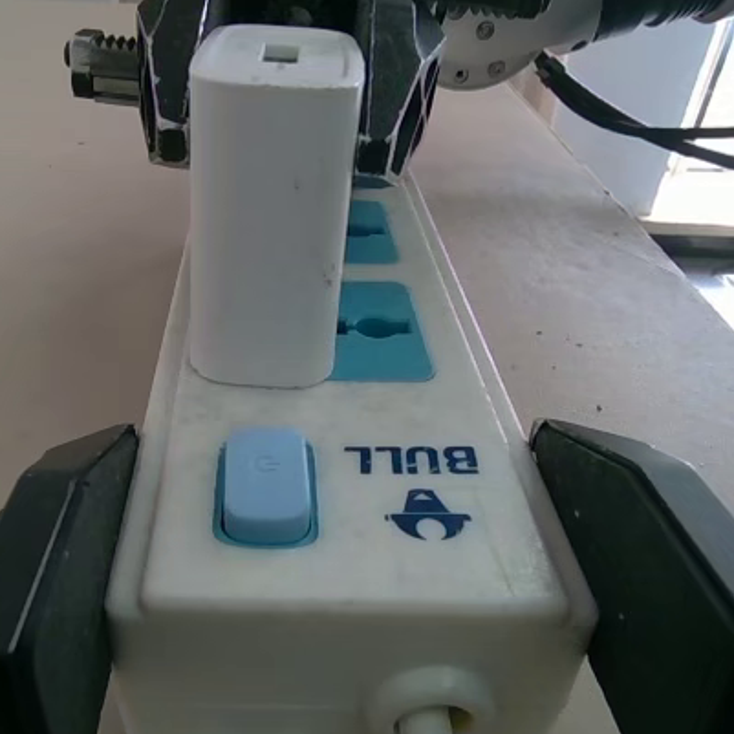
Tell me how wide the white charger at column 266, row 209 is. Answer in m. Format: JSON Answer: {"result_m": 0.022}
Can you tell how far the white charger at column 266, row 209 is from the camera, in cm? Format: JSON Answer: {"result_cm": 9.8}
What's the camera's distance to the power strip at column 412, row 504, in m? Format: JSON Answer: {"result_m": 0.095}
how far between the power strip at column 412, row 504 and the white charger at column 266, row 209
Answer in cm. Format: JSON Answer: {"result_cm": 4.4}
